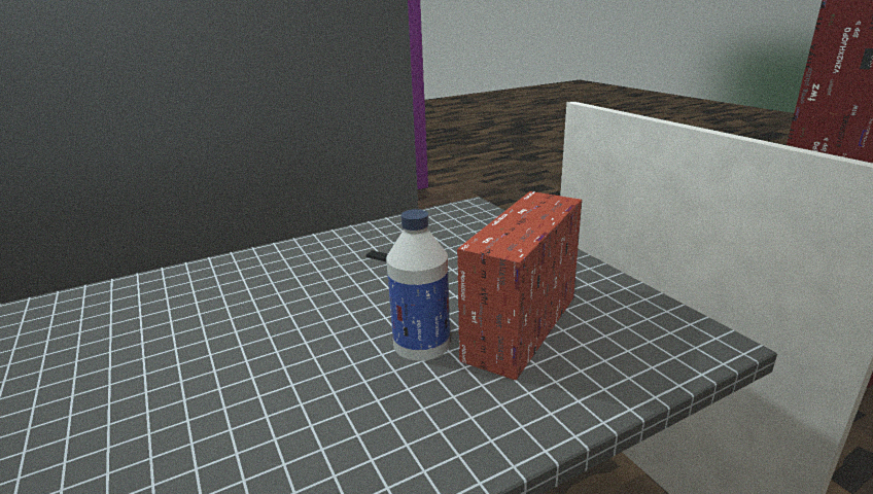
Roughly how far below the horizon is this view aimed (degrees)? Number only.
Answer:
25
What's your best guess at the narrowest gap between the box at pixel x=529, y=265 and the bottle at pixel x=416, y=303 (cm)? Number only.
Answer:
2.4
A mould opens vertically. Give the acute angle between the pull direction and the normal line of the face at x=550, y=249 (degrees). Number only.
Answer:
90
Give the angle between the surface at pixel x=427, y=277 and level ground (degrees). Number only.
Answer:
90
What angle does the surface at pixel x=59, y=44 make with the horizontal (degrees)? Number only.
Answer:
90
